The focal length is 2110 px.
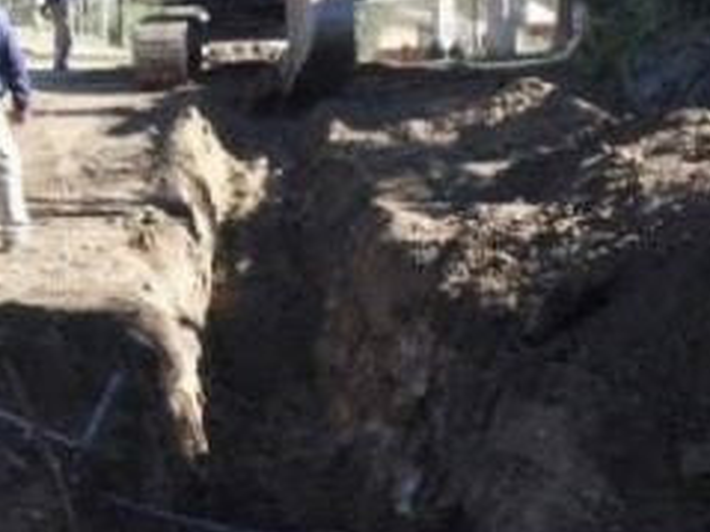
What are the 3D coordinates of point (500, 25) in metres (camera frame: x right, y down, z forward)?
(2.08, -3.43, 30.12)

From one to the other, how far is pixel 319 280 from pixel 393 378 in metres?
3.45

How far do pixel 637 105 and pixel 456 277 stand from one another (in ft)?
36.1

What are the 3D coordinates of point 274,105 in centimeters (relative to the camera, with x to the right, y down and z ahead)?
(-82, -164, 2165)

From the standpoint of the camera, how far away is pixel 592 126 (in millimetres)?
13163

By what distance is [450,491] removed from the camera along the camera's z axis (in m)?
7.76

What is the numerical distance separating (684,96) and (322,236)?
6852 mm

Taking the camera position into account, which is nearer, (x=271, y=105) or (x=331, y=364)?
(x=331, y=364)

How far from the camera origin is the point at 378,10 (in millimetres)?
46146

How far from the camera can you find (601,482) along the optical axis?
22.3 feet

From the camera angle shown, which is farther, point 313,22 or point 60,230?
point 313,22

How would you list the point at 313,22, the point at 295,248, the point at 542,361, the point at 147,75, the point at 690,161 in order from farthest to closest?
the point at 147,75, the point at 313,22, the point at 295,248, the point at 690,161, the point at 542,361

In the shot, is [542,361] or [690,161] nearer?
[542,361]

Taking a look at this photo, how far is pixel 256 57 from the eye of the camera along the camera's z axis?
23440 millimetres

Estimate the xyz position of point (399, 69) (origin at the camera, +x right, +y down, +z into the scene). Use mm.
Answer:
(496, -2183, 23518)

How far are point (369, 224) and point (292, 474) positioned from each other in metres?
2.49

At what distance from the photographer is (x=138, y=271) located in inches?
456

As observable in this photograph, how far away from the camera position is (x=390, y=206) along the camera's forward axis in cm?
1185

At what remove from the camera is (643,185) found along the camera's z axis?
9.74 metres

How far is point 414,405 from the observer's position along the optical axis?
906 centimetres

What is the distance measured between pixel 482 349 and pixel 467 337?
0.77 ft

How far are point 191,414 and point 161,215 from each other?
425 cm

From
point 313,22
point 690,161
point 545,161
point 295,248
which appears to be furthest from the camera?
point 313,22
